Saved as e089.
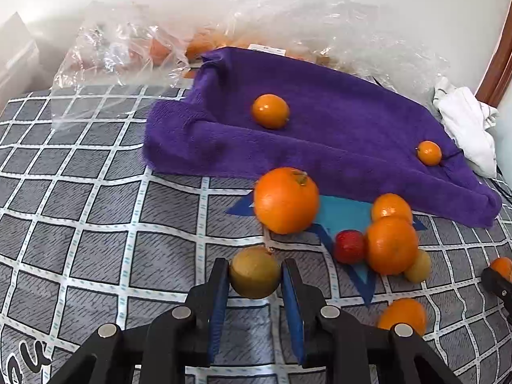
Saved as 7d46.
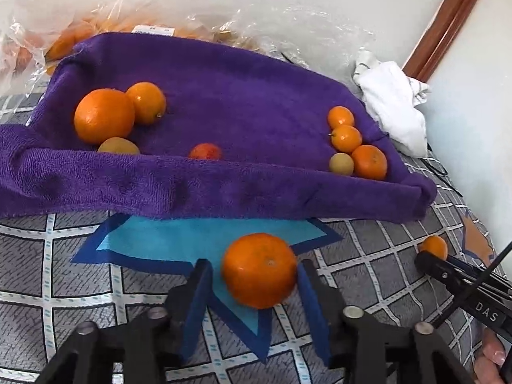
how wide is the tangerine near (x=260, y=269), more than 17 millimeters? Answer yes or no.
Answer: Yes.
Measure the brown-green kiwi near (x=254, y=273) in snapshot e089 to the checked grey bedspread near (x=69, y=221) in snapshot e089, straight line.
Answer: 129 millimeters.
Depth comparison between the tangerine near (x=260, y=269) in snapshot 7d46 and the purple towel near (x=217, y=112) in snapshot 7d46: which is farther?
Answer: The purple towel.
